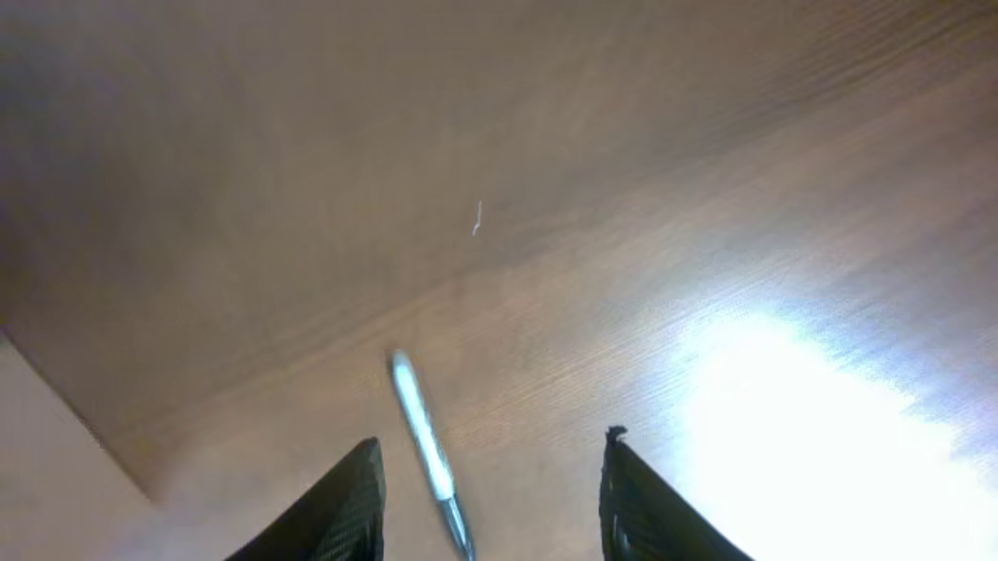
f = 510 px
fingertip-to-marker at (403, 373) lateral offset:
left 5.8 cm
gripper approach distance the marker at (403, 373):
19.1 cm
